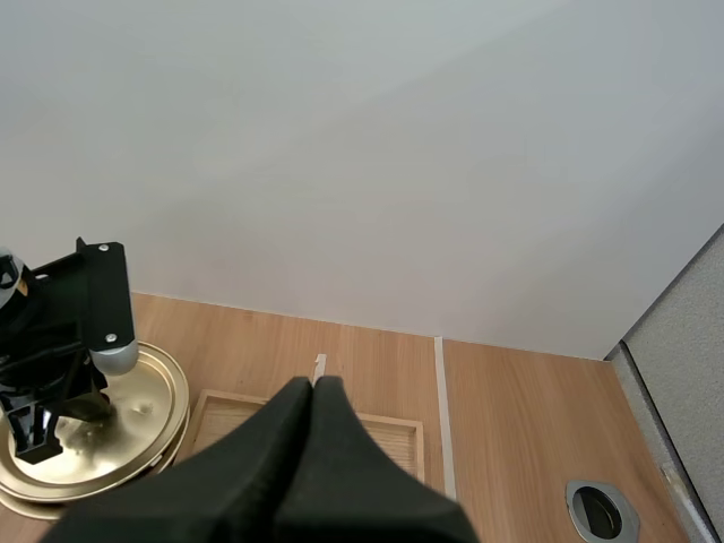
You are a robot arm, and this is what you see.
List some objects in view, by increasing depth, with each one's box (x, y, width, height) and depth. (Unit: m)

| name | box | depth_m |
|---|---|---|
| gold metal plate | [0, 412, 190, 110] | 0.359 |
| gold metal plate | [0, 343, 189, 160] | 0.433 |
| wooden tray | [176, 389, 249, 93] | 0.499 |

